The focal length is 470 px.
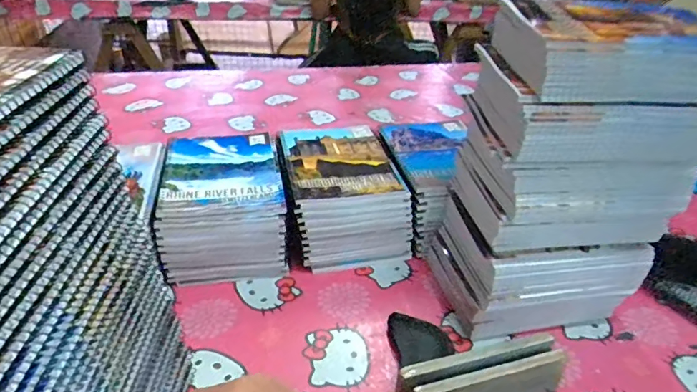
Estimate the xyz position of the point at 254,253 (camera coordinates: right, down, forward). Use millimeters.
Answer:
(-120, 73, 601)

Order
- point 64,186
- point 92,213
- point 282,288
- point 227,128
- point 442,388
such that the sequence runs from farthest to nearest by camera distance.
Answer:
point 227,128 > point 282,288 > point 442,388 > point 92,213 > point 64,186

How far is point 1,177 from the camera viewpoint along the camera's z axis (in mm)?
238

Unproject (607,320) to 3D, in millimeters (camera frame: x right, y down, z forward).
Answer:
(331, 159, 605)

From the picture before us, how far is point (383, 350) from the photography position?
0.549m

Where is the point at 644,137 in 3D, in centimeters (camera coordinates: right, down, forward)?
(28.5, -5.6, 45.7)

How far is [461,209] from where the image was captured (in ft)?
1.966

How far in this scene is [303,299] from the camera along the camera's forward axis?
0.617 meters

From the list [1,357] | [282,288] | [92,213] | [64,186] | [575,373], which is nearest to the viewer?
[1,357]

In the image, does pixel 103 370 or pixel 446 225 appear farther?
pixel 446 225

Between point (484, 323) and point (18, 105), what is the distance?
495 millimetres

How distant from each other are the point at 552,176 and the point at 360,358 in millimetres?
288

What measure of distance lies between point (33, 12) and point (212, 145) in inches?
70.08

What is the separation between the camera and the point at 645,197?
1.650ft

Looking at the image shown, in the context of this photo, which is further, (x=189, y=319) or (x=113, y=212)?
(x=189, y=319)

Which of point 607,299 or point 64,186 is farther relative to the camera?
point 607,299

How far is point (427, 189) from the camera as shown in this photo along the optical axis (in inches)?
24.91

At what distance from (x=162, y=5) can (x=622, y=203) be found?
2020 mm

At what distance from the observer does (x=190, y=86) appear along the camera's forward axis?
3.890ft

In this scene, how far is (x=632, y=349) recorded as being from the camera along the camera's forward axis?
0.573 metres

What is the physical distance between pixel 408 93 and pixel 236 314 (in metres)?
0.818

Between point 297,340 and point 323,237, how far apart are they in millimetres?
136

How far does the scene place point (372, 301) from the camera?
615 millimetres
